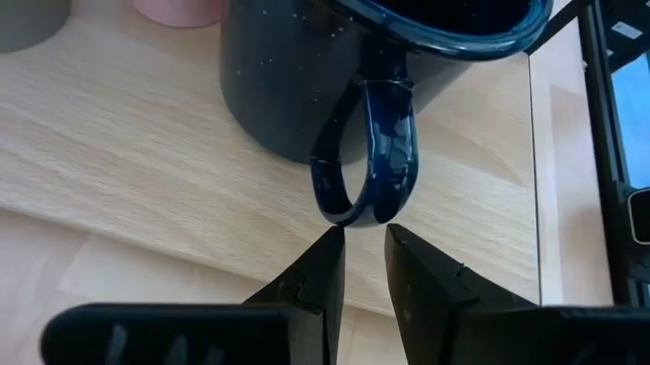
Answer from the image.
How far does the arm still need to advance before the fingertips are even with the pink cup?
approximately 8.9 centimetres
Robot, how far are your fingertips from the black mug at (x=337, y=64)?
approximately 5.7 centimetres
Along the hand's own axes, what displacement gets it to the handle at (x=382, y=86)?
right 0.4 centimetres; up 5.1 centimetres; back 1.0 centimetres
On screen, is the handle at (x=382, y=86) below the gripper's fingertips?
no
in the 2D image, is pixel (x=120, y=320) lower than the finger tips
yes
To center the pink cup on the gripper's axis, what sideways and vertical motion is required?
left 7.9 centimetres; up 8.0 centimetres
